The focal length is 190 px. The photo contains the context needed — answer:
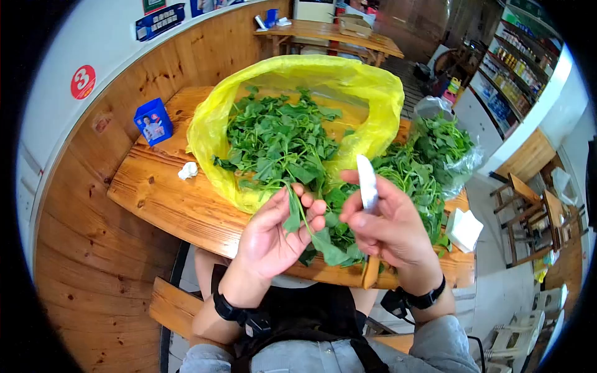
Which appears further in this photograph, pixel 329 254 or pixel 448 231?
pixel 448 231

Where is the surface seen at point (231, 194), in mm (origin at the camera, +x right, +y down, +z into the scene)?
(-169, 22, 391)

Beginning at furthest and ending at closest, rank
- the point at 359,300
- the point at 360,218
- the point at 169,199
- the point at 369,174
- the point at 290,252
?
the point at 359,300 → the point at 169,199 → the point at 290,252 → the point at 369,174 → the point at 360,218

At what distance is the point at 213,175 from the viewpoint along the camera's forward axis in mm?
389

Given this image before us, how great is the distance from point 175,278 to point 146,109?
39.93 inches

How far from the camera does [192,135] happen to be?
0.400 m

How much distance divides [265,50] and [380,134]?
6.003ft

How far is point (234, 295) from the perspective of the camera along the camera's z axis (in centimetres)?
21.9

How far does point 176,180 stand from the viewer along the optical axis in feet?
1.382

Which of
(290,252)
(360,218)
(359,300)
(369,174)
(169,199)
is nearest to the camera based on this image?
(360,218)

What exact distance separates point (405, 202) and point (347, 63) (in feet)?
1.395

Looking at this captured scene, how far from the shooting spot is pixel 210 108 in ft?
1.379

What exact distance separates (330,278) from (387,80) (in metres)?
0.446

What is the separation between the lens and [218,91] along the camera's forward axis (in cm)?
41.1

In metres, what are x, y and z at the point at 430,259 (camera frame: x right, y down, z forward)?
(0.157, 0.098, 0.197)

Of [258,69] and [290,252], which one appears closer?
[290,252]

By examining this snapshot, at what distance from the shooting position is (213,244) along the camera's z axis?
361mm

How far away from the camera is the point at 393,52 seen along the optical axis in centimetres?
108.1

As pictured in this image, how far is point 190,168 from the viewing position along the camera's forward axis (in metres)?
0.433

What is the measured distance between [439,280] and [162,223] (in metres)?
0.586

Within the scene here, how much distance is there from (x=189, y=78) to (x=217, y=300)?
3.255 ft

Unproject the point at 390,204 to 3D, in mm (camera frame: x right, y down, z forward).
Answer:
(94, 24, 210)

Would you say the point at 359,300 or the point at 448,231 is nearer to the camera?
the point at 448,231
